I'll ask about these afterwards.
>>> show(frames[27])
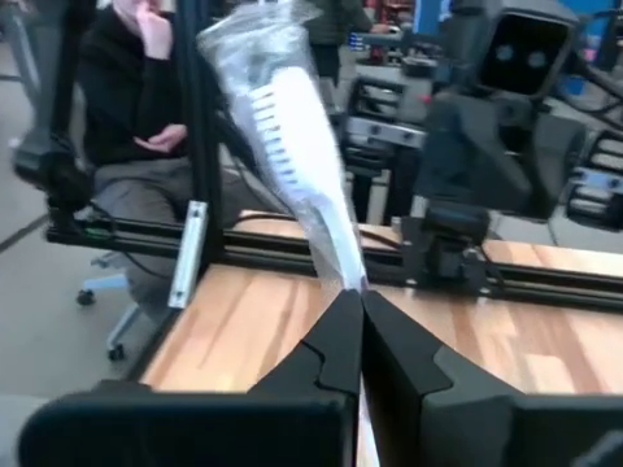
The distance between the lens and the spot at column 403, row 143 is 9.8 inches.
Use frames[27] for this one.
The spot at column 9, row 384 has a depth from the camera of 54.7 inches.
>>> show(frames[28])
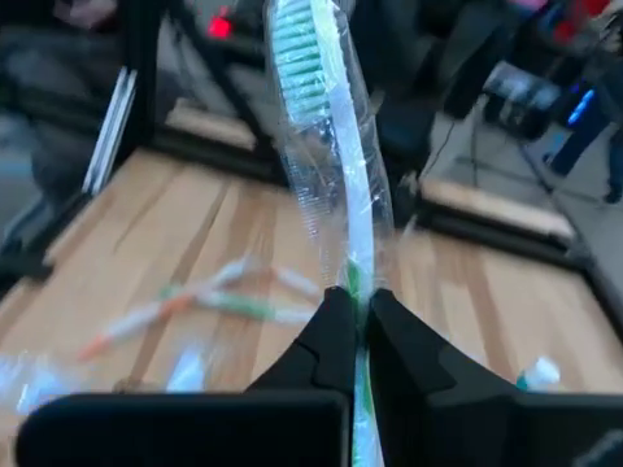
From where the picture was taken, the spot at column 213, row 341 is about 15.9 inches away.
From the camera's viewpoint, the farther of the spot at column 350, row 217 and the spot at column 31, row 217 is the spot at column 31, row 217.
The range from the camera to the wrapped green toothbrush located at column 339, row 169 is 4.5 inches.
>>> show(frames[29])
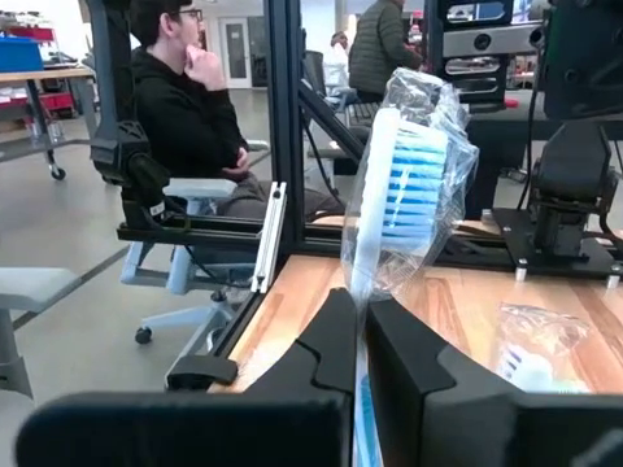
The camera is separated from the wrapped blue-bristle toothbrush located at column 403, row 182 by 3.8 inches.
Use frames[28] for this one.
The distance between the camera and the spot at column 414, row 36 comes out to 8.0 inches.
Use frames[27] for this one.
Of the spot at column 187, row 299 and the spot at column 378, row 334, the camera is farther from the spot at column 187, row 299.
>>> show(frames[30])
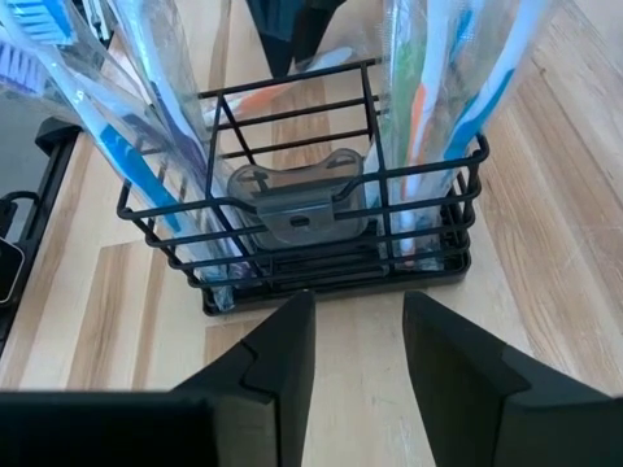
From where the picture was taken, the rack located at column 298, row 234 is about 7.4 inches away.
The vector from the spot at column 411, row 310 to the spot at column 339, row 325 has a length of 5.9 inches.
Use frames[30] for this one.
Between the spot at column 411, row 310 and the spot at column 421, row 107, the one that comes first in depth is the spot at column 411, row 310.
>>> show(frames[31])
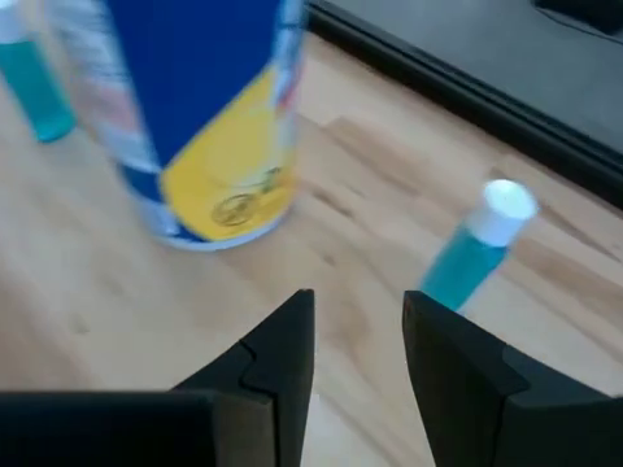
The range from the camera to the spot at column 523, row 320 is 9.5 inches.
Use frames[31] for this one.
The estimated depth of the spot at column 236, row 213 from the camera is 9.1 inches.
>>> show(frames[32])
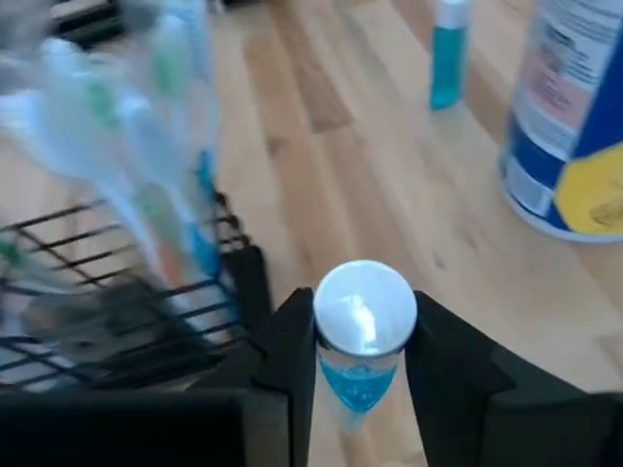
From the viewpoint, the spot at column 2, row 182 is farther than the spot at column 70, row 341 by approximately 8.9 inches.
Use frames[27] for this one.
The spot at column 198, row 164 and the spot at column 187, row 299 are 7.3 inches apart.
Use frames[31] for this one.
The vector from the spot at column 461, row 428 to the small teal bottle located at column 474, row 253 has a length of 5.2 inches.
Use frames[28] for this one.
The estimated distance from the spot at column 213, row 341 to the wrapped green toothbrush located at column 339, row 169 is 13.0 inches.
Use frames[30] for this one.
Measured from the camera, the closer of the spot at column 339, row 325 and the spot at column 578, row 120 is the spot at column 339, row 325.
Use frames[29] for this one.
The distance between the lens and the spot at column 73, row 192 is 141.3 inches.
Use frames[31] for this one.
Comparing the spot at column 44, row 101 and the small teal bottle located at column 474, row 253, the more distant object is the spot at column 44, row 101.
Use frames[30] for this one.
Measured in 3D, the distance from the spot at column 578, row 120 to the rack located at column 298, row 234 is 8.7 inches.
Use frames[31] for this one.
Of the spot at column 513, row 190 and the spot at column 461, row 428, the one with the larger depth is the spot at column 513, row 190.
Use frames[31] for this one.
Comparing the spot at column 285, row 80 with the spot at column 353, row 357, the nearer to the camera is the spot at column 285, row 80.
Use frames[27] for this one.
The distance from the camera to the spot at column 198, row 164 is 22.7 inches.
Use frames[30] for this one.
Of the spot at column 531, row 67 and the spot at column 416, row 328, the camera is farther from the spot at column 531, row 67.
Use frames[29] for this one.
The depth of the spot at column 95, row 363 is 63.8 inches.
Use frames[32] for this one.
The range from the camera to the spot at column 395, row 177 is 12.9 inches.
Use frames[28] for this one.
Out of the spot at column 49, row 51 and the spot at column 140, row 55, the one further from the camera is the spot at column 49, row 51.
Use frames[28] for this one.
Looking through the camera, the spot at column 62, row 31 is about 46.0 inches away.
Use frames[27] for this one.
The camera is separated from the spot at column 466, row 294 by 24.5 inches.
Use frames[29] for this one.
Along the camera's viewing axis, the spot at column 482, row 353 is 15.8 inches out.
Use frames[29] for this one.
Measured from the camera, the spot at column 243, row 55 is 190.7 inches away.
